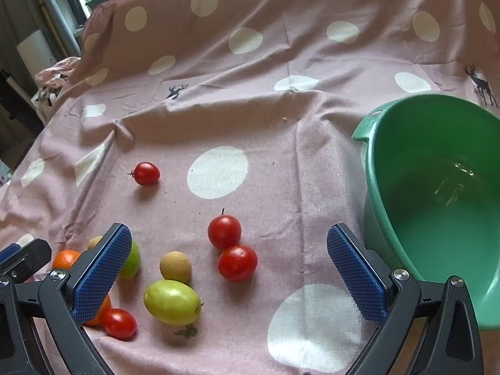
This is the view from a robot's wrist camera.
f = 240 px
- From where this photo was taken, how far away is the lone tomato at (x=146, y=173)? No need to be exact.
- 25 centimeters
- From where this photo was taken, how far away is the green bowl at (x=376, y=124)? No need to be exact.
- 14 centimeters
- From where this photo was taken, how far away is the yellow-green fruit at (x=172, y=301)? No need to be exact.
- 14 centimeters
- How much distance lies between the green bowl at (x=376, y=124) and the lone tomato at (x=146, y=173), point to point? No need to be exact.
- 23 centimeters
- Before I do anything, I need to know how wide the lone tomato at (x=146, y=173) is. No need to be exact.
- 3 centimeters
